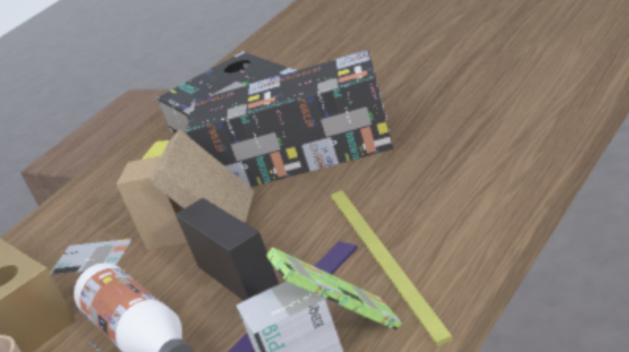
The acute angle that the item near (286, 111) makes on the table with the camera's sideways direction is 2 degrees.
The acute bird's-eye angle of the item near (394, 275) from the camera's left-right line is 73 degrees.
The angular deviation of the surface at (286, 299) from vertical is 90 degrees.
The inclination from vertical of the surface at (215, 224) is 90 degrees.
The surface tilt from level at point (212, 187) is 59 degrees.
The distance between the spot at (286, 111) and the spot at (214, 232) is 20.7 centimetres.
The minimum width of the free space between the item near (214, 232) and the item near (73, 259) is 10.9 centimetres.
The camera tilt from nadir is 61 degrees.
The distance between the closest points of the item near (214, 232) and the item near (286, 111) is 11.9 centimetres.
